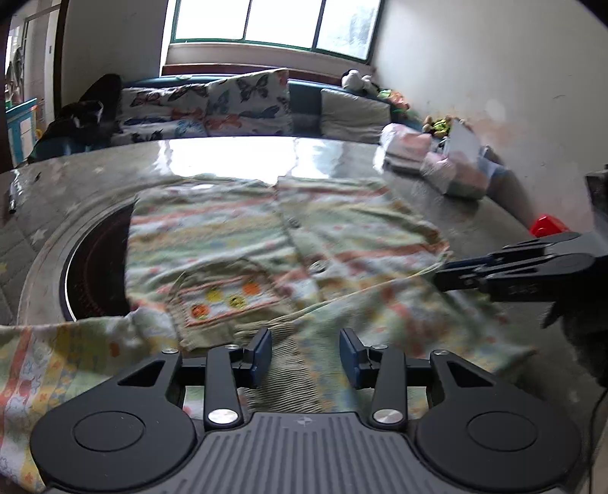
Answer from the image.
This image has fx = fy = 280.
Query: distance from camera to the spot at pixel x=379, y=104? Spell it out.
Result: One hundred ninety centimetres.
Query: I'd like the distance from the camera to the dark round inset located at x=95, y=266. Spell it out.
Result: Twenty centimetres.
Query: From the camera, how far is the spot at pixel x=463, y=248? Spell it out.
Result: Thirty-two centimetres.
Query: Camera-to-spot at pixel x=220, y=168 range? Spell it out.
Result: Thirty-seven centimetres.
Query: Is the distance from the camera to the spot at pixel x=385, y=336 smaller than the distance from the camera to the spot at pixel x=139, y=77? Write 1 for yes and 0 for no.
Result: 1
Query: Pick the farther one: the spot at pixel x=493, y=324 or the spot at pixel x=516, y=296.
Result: The spot at pixel x=493, y=324.
